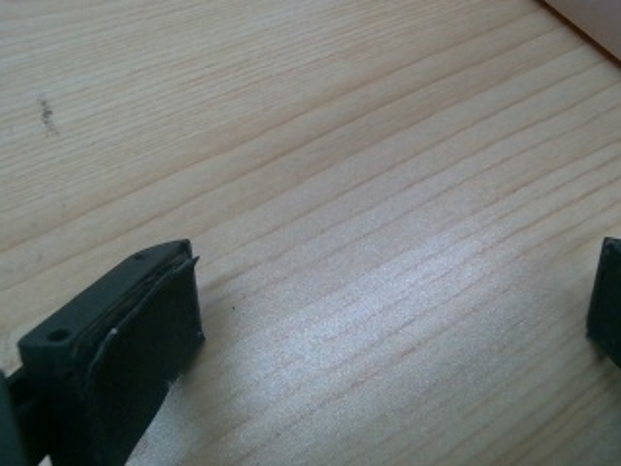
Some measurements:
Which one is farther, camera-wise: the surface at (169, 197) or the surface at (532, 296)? the surface at (169, 197)
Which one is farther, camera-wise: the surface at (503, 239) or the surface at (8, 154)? the surface at (8, 154)
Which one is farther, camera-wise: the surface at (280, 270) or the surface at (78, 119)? the surface at (78, 119)
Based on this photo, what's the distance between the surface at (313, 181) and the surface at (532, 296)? 0.066m
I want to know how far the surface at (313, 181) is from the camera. 0.121m
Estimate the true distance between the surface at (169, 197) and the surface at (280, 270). 0.039m
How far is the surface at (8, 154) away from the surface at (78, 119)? 0.021m
